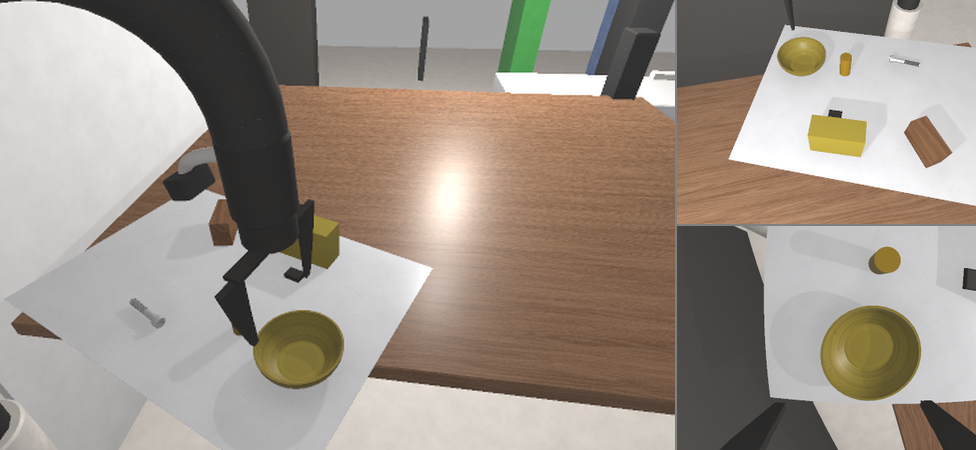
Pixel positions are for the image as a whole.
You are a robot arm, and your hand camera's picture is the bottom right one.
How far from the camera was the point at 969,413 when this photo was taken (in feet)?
0.960

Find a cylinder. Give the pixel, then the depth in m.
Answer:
(885, 260), 0.193 m

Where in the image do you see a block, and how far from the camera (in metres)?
(970, 279), 0.226 metres

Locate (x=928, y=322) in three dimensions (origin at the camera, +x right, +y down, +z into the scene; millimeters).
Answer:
(136, -21, 258)

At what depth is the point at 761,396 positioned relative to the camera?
597 mm

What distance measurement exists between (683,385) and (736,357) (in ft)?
0.699

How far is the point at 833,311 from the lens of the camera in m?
0.266

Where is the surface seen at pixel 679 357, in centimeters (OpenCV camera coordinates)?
(-29.1, 3.6, 34.4)

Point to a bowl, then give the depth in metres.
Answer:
(871, 353), 0.273 metres

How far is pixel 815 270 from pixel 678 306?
32.8 centimetres

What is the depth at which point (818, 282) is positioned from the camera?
0.845ft

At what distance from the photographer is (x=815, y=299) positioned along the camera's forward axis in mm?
264

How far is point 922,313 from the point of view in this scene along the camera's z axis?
10.07 inches

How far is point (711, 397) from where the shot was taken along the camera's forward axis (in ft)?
1.304

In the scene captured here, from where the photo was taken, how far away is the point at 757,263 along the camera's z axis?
0.864 m
